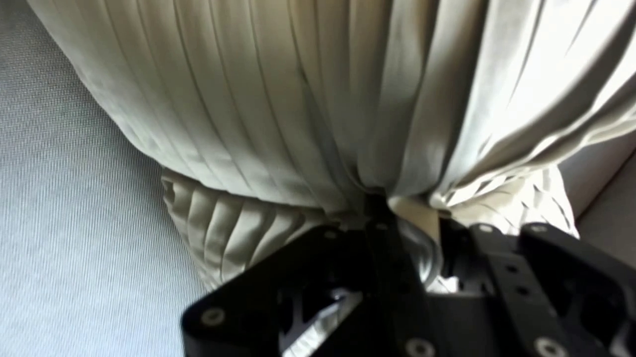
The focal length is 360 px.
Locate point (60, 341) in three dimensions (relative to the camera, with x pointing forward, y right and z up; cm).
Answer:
(26.4, -18.9, -11.8)

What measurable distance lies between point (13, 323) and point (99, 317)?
5.0 centimetres

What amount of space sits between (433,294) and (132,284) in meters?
0.25

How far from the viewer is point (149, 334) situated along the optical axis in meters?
0.29

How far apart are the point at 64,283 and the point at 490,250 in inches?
10.84

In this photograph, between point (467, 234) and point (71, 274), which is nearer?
point (467, 234)

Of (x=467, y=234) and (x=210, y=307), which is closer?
(x=210, y=307)

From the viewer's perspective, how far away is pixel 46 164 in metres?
0.23

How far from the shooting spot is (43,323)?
0.839ft

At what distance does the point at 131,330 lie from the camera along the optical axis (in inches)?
11.25

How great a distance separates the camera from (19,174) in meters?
0.22

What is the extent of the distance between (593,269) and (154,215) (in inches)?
10.12

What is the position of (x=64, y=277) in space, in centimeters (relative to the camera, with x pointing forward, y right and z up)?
(25.2, -17.7, -6.8)

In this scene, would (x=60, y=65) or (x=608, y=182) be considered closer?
(x=60, y=65)

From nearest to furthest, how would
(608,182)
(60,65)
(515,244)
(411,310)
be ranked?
(411,310)
(515,244)
(60,65)
(608,182)

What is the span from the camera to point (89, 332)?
0.27 metres

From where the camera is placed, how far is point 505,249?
11.2 cm

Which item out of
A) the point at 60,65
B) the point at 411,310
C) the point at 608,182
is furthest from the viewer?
the point at 608,182

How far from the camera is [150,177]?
25.6cm

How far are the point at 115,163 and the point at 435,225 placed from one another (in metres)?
0.21

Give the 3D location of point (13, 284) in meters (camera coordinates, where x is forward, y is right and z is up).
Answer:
(0.239, -0.201, -0.069)

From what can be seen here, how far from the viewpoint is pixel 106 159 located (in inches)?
9.49

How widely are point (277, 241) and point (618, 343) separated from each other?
123 mm
